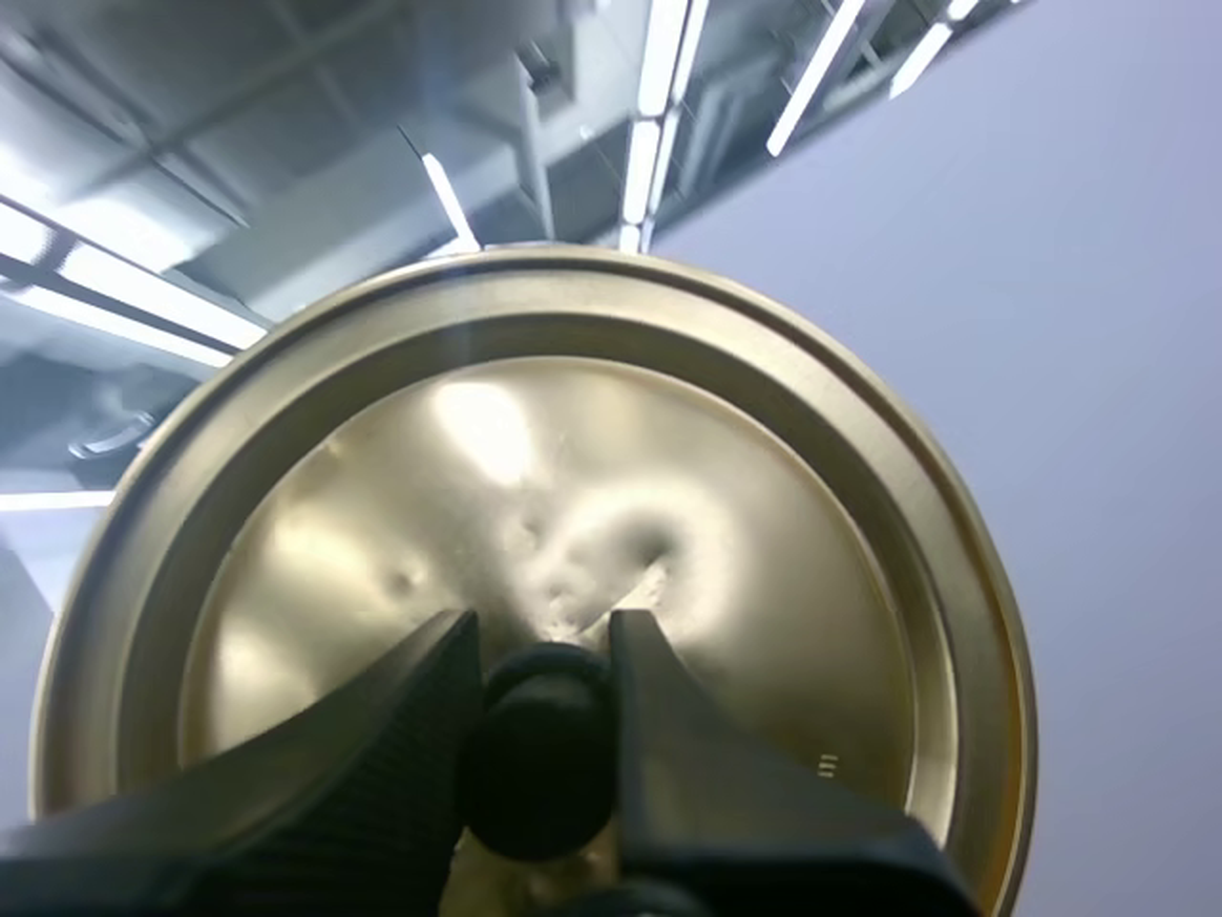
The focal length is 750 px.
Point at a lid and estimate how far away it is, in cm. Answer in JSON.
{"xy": [531, 438], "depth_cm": 14.6}
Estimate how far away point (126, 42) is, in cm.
179.0
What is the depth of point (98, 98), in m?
1.870
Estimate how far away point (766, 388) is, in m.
0.146
